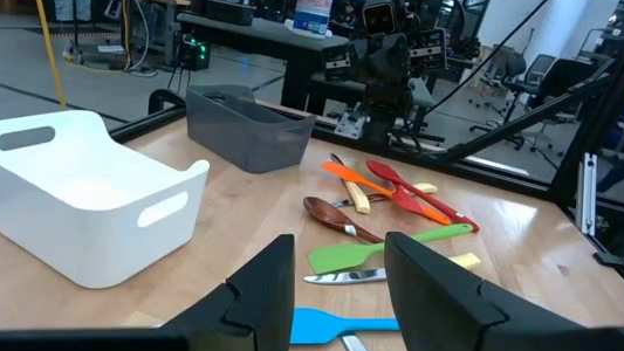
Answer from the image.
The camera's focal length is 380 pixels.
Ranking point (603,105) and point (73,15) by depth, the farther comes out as point (73,15).
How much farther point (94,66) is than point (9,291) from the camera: 3638 mm.
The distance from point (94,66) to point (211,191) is 4224 mm.
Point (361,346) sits 304 mm from the camera.
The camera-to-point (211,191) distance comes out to 488 mm.
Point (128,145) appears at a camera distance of 559 mm.
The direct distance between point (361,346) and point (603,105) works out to 622 mm.
